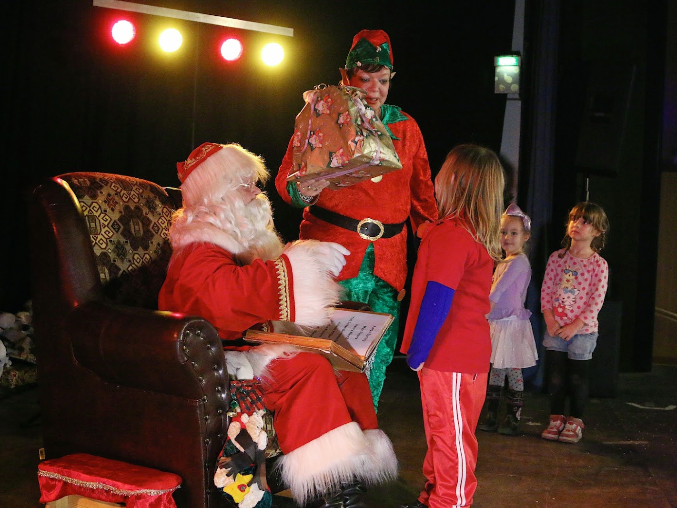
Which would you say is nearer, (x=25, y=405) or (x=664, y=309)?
(x=25, y=405)

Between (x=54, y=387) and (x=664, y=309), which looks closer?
(x=54, y=387)

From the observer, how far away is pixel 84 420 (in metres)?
2.08

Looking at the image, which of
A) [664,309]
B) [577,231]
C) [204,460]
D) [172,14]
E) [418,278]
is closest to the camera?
[204,460]

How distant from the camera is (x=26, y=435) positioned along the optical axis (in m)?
3.09

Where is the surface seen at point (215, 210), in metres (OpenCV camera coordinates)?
(-0.41, -0.14, 2.16)

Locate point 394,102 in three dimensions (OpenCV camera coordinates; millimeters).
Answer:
(397, -1082, 4701)

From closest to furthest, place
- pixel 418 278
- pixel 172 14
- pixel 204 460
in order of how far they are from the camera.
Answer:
pixel 204 460 → pixel 418 278 → pixel 172 14

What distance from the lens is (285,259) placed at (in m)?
2.06

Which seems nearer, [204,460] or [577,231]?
[204,460]

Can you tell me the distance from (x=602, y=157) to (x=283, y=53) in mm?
2314

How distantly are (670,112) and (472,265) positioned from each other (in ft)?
14.4

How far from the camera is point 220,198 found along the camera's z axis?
85.9 inches

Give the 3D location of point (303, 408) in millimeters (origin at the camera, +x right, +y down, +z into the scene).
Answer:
(-108, 469, 2005)

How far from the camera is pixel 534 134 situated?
4.66 meters

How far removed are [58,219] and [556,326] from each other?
95.8 inches

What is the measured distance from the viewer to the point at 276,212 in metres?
4.81

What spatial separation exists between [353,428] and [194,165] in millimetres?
1011

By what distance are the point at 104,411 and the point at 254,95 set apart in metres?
3.11

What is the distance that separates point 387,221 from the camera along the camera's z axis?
2438mm

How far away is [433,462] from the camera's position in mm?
2170

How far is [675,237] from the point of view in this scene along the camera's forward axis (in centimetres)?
563

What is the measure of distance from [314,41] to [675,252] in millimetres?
3517
